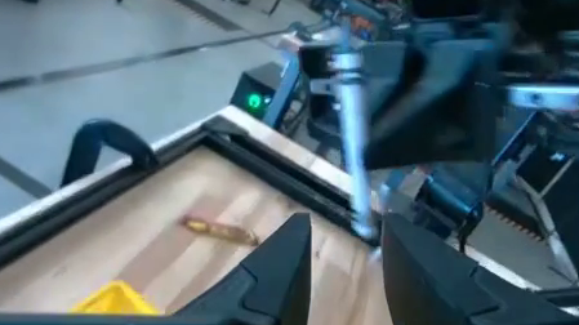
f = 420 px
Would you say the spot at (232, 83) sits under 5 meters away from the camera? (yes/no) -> yes
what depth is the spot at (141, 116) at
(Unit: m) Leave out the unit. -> 2.41
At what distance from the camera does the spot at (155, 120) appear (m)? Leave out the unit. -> 2.44
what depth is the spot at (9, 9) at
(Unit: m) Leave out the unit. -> 2.80
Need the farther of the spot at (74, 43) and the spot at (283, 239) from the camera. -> spot at (74, 43)
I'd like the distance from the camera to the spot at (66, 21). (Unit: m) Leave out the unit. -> 3.04
